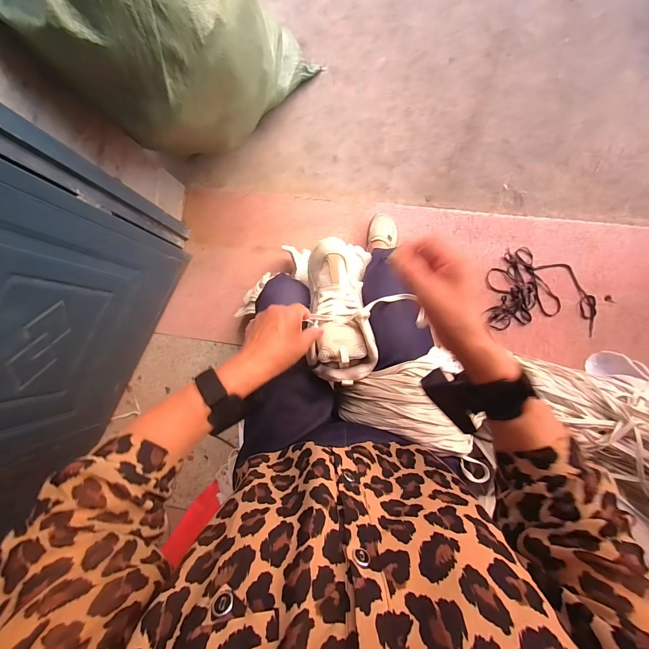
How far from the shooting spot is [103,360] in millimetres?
842

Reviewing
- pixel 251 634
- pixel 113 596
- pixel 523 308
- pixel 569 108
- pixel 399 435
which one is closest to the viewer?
pixel 251 634

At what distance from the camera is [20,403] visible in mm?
652

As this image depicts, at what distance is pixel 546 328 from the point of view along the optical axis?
2.853ft

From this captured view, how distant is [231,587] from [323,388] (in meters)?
0.303

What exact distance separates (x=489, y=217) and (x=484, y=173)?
19.1cm

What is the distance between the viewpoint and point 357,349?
44.1cm

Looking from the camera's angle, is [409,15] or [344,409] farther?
[409,15]

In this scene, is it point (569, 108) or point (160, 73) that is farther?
point (569, 108)

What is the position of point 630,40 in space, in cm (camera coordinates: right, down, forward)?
(93.6, -87.1, 91.8)

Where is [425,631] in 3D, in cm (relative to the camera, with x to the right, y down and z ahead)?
(5.7, 17.3, 17.0)

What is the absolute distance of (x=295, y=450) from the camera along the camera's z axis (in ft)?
1.090

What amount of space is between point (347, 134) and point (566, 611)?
1.104m

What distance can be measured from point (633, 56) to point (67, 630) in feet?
5.430

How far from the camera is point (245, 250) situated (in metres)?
0.954

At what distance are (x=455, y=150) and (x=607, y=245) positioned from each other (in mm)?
521

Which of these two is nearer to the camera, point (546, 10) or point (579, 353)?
point (579, 353)

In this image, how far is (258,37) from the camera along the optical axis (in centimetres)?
66.2

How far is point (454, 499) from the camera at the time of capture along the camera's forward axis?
26.5 cm

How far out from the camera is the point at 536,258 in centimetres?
87.9

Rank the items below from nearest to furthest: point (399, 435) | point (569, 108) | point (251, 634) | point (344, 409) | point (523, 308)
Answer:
point (251, 634), point (399, 435), point (344, 409), point (523, 308), point (569, 108)

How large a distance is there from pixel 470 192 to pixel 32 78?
1.045 m

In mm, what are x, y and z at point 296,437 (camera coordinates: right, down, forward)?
(-45, 177, 474)
